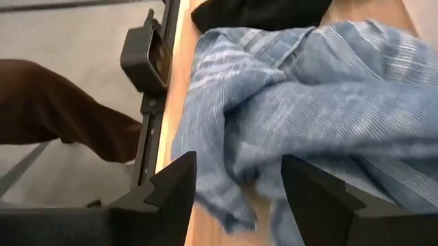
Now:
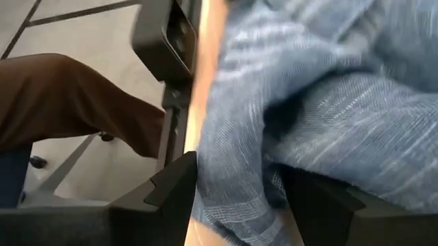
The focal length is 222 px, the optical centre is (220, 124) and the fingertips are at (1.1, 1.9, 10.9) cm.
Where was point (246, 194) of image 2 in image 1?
[211, 167]
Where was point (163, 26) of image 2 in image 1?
[146, 52]
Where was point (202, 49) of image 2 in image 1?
[175, 68]
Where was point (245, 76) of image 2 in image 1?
[209, 86]
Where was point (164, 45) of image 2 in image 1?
[146, 65]
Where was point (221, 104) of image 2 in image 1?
[193, 106]
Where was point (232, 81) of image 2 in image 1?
[200, 90]
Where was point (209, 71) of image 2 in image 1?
[180, 86]
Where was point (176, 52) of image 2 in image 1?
[154, 70]
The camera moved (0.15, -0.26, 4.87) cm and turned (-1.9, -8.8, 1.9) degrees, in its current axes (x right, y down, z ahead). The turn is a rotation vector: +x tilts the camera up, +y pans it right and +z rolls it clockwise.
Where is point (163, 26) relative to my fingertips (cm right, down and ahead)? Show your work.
In image 1: (146, 52)
Lens distortion: small
Corrected for the turn = (146, 52) rotated by (1.9, 8.8, -1.9) degrees = (179, 49)
Shift in y = 49 − 26 = 23 px
Pixels from centre = 49 − 124 = -75 px
Depth = (focal length × move down − pixels from centre × move ahead) / shift = (222 × (-0.26) − (-75) × 4.87) / 23 = (-57.72 − (-365.25)) / 23 = 307.53 / 23 = 13.4 cm
Right of the camera = (x − centre x) × depth / focal length = (163 − 220) × 13.4 / 222 = -3.4 cm
Down from the camera = (y − centre y) × depth / focal length = (26 − 124) × 13.4 / 222 = -5.9 cm
Offset = (right, down, depth) − fingertips = (-3.4, -5.9, 13.4) − (1.1, 1.9, 10.9) = (-4.5, -7.8, 2.5) cm
Would closing now pinch that exact spot? no
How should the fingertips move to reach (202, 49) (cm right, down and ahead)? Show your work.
In image 1: (175, 68)
Lens distortion: small
Corrected for the turn = (175, 68) rotated by (1.9, 8.8, -1.9) degrees = (208, 62)
Shift in y = 62 − 49 = 13 px
Pixels from centre = 62 − 124 = -62 px
Depth = (focal length × move down − pixels from centre × move ahead) / shift = (222 × (-0.26) − (-62) × 4.87) / 13 = (-57.72 − (-301.94)) / 13 = 244.22 / 13 = 18.8 cm
Right of the camera = (x − centre x) × depth / focal length = (202 − 220) × 18.8 / 222 = -1.5 cm
Down from the camera = (y − centre y) × depth / focal length = (49 − 124) × 18.8 / 222 = -6.4 cm
Offset = (right, down, depth) − fingertips = (-1.5, -6.4, 18.8) − (1.1, 1.9, 10.9) = (-2.6, -8.3, 7.9) cm
Would closing now pinch that exact spot? no
